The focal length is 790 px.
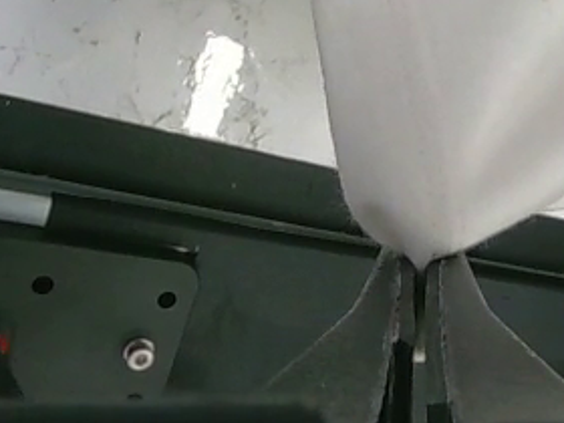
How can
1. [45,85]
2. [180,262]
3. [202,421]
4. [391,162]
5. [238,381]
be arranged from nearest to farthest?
[202,421] → [391,162] → [45,85] → [180,262] → [238,381]

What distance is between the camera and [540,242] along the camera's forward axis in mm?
354

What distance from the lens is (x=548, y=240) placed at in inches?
13.99

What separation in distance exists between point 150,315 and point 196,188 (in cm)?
4.6

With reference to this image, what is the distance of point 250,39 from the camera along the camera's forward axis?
0.885ft

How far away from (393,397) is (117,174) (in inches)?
8.17

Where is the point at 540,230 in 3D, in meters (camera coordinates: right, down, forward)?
(0.119, 0.009, 0.352)

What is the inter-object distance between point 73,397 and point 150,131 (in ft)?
0.312

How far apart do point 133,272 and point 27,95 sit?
2.62 inches

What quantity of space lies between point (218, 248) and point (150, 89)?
63mm

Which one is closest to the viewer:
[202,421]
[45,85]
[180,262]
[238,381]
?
[202,421]

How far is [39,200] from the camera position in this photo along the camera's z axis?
0.266 m

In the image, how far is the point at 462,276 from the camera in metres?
0.121

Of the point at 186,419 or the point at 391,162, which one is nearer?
the point at 186,419

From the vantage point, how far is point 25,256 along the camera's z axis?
264 mm

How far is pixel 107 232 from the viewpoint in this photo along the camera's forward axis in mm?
278

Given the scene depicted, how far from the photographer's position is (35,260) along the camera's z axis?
265mm

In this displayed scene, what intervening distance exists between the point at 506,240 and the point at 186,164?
0.495 feet

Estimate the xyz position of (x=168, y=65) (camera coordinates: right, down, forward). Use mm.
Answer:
(-36, -48, 264)

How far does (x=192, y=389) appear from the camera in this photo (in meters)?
0.308

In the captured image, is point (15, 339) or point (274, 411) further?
point (15, 339)

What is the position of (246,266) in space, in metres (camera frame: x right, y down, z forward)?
(-0.012, 0.020, 0.300)
